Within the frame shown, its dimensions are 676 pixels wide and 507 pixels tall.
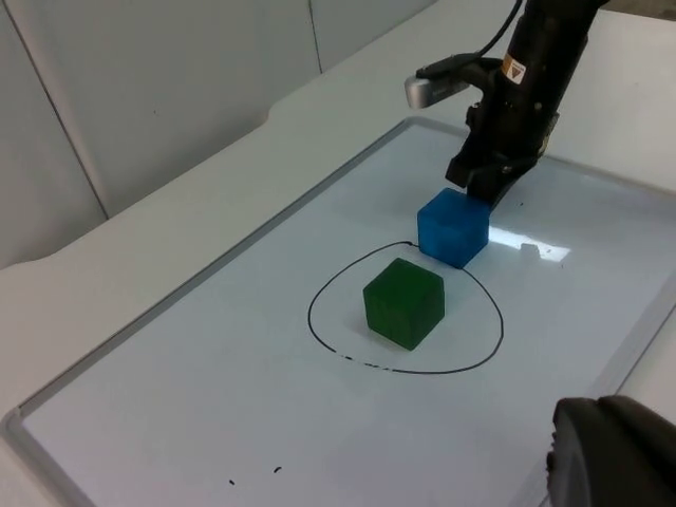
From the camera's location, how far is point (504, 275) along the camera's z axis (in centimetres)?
60.1

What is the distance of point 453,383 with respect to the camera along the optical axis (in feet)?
1.695

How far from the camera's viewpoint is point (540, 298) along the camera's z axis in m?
0.573

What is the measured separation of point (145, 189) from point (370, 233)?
330 mm

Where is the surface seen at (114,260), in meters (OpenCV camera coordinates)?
(-0.248, -0.006, 0.708)

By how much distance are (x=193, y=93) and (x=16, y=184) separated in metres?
0.244

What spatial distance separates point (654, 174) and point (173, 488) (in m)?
0.560

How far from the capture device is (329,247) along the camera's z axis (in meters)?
0.666

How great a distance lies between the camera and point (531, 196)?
0.684 metres

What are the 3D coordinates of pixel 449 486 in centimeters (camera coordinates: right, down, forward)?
(7.4, 15.3, 45.3)

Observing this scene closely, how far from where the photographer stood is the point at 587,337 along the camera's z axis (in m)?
0.534

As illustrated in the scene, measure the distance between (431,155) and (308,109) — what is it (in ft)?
0.750

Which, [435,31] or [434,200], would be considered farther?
[435,31]

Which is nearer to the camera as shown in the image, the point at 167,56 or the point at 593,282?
the point at 593,282

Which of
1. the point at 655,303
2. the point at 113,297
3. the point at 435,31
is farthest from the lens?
the point at 435,31

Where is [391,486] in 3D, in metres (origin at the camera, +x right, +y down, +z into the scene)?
(0.034, 0.155, 0.458)

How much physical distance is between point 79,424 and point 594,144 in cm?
60.6

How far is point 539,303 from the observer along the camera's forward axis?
568mm

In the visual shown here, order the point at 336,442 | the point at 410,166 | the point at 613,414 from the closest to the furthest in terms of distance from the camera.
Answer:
the point at 613,414, the point at 336,442, the point at 410,166

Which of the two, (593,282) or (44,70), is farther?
(44,70)

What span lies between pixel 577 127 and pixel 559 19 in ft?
1.036

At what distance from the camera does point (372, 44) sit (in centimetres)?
104.7

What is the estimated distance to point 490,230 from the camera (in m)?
0.652
